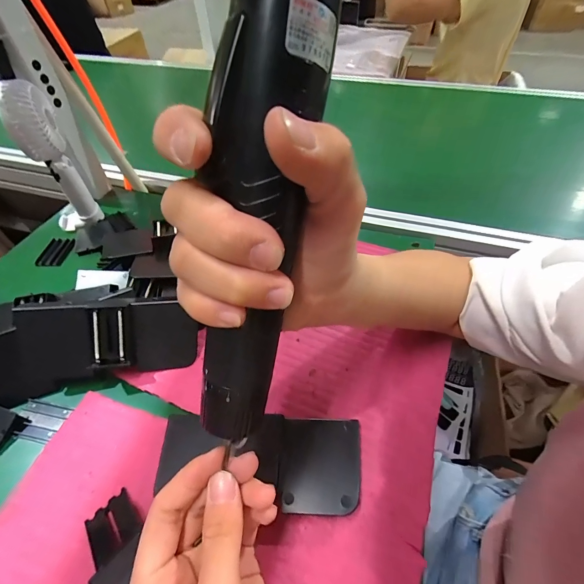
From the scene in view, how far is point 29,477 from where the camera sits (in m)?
0.277

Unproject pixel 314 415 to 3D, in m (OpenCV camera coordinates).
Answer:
(0.021, 0.114, 0.302)

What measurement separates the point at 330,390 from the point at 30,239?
489mm

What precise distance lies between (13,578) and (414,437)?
32.7 cm

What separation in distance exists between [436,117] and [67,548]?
118.0 centimetres

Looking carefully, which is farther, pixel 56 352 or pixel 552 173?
pixel 552 173

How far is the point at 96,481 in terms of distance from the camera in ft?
0.894

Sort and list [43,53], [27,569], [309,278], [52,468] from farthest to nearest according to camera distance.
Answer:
[43,53] > [52,468] > [27,569] > [309,278]

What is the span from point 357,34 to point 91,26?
3.871 feet

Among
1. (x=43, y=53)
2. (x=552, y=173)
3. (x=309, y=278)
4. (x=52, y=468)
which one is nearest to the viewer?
(x=309, y=278)

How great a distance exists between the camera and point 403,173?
49.36 inches

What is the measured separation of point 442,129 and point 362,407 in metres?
1.026

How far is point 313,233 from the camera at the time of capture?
0.140 m

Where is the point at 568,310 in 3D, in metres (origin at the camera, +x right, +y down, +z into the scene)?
(0.187, 0.013, 0.220)

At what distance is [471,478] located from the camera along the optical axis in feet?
1.498

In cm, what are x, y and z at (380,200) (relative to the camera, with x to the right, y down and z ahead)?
(37.4, -38.8, 137.1)

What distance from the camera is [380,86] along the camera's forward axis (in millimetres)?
905

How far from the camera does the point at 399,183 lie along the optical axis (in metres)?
1.297

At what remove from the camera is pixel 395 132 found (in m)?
1.068

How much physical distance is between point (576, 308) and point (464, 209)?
50.98 inches

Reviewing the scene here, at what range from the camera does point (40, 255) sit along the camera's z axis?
466 mm

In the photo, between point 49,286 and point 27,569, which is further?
point 49,286

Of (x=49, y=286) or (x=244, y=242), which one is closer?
(x=244, y=242)
